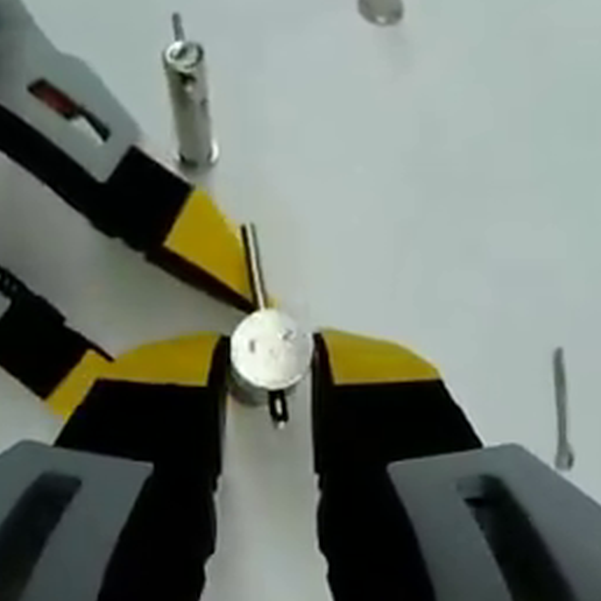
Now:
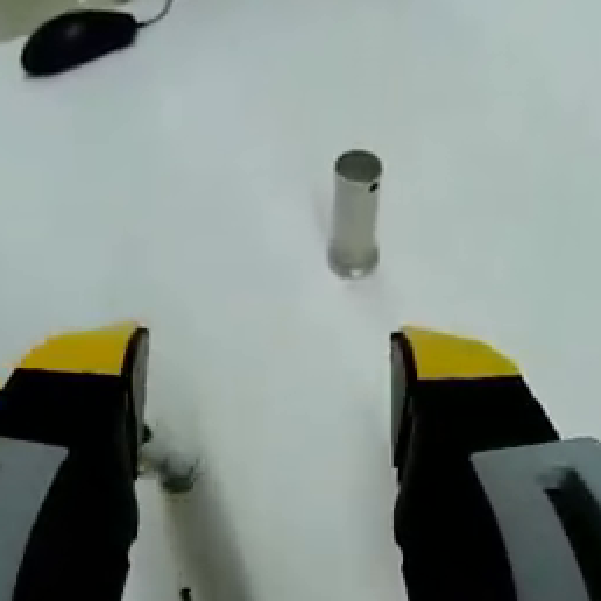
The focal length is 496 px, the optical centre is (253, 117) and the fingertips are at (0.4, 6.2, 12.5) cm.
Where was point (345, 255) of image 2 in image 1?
[374, 6]
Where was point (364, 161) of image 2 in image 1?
out of view
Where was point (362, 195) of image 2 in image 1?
out of view
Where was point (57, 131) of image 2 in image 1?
out of view
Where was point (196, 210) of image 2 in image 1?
out of view
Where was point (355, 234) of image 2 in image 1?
out of view
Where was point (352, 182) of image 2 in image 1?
out of view
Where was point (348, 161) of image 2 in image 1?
out of view
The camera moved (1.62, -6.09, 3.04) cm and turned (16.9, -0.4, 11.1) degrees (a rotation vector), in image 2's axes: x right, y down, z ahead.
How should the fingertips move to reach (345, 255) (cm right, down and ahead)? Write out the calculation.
Same point in image 1: (374, 6)
Lens distortion: too large to triangulate
Depth by eye: about 21.8 cm
Right of the camera: about 4.2 cm
Down from the camera: about 6.3 cm
From the fingertips = (right, down, depth) - fingertips = (4.2, 6.3, 21.8) - (0.4, 6.2, 12.5) = (3.8, 0.1, 9.3) cm
Between the fingers? no
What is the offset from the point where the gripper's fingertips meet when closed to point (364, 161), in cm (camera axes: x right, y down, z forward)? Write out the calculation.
Same point in image 1: out of view, so can't triangulate
Depth by eye: about 19.5 cm
Right of the camera = (x - centre x) * depth / focal length = (364 - 253) * 19.5 / 496 = 4.4 cm
Down from the camera = (y - centre y) * depth / focal length = (161 - 117) * 19.5 / 496 = 1.7 cm
From the fingertips = (right, down, depth) - fingertips = (4.4, 1.7, 19.5) - (0.4, 6.2, 12.5) = (4.0, -4.5, 7.0) cm
Between the fingers? no
